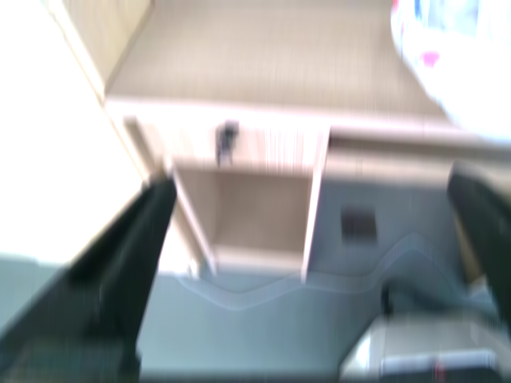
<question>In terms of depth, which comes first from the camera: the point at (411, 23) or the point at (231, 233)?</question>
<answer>the point at (411, 23)</answer>
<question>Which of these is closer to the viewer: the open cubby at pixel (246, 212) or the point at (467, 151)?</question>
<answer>the point at (467, 151)</answer>
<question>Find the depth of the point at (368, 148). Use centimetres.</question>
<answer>57 cm</answer>
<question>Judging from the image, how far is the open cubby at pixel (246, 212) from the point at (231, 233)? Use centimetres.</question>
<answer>8 cm</answer>
